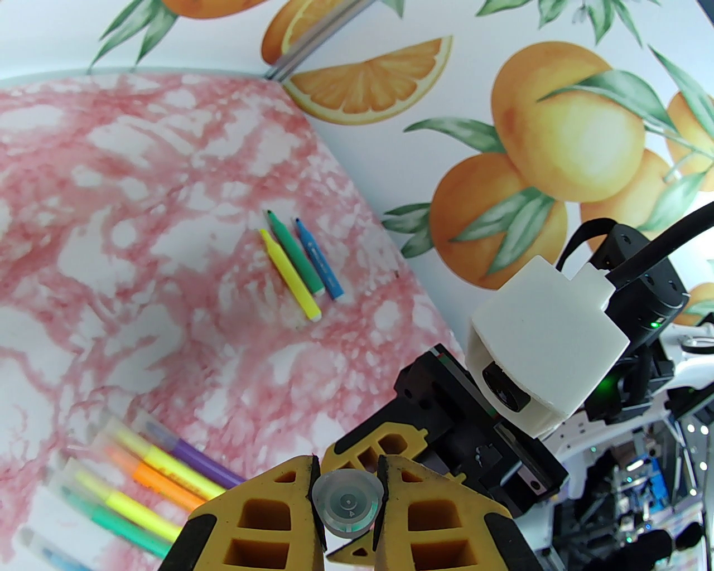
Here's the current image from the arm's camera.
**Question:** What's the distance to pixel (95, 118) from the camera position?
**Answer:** approx. 0.299 meters

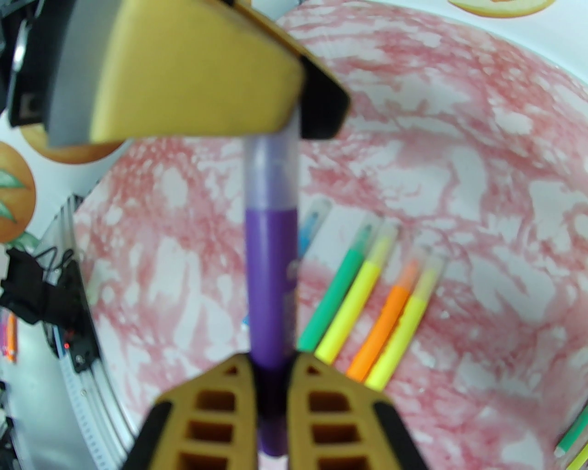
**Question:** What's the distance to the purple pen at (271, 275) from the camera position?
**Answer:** approx. 0.078 meters

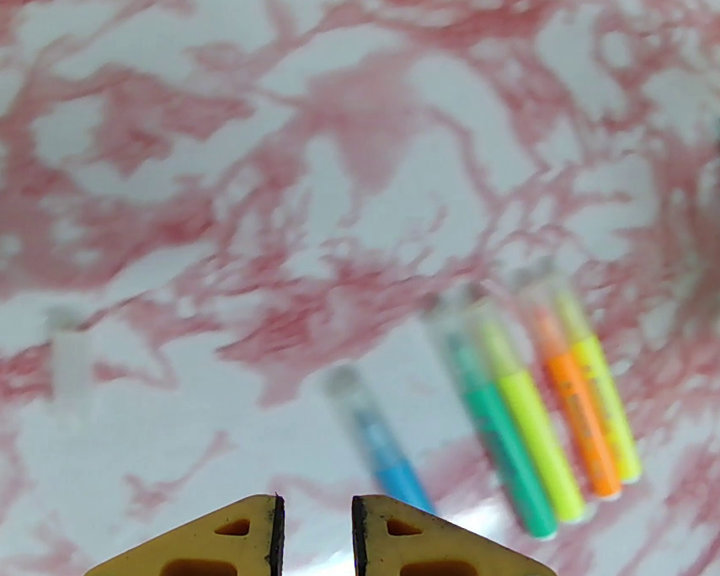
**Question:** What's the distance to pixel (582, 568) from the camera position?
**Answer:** approx. 0.279 meters

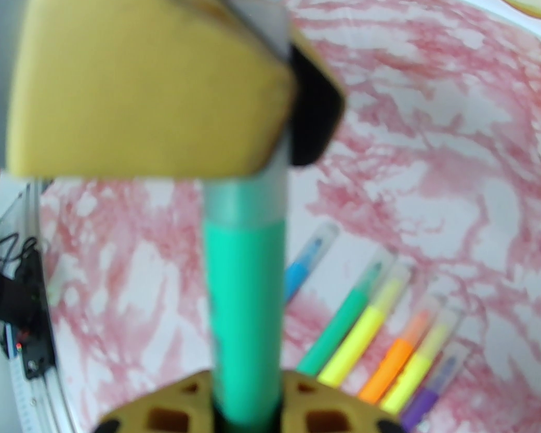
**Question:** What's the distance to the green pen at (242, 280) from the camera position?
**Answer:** approx. 0.054 meters

